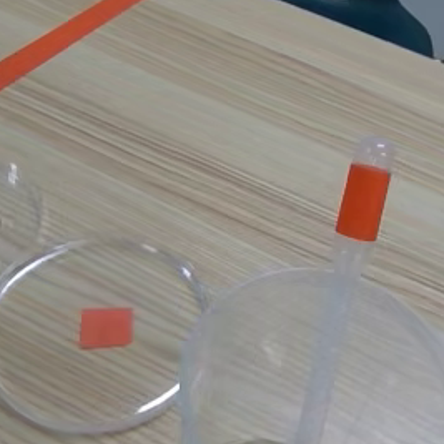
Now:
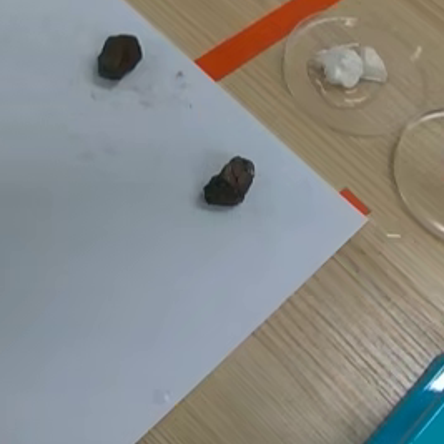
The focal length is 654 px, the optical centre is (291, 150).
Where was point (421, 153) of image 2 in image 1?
[28, 313]
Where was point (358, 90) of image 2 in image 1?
out of view
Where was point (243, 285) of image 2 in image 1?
out of view
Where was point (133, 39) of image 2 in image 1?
out of view
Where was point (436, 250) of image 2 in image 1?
out of view
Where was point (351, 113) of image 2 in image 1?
out of view
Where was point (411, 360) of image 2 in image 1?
out of view
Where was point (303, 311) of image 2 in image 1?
out of view
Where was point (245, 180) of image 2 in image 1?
out of view
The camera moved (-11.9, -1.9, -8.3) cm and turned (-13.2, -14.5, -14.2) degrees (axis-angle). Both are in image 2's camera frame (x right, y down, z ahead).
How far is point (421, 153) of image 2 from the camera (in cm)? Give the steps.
Match in image 1: (28, 313)
Lens distortion: small
Corrected for the turn = (28, 313) rotated by (13.2, 14.5, 14.2) degrees = (197, 111)
Disparity in x = 197 - 421 = -224 px
Pixels from centre = 197 - 291 = -94 px
Depth = (focal length * move right - pixels from centre * move ahead) / disparity = (654 * (-11.9) - (-94) * (-8.3)) / (-224) = (-7782.6 - 780.2) / (-224) = -8562.8 / (-224) = 38.2 cm
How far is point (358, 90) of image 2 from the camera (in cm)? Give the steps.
Match in image 1: out of view, so can't triangulate
Estimated depth: about 39.7 cm
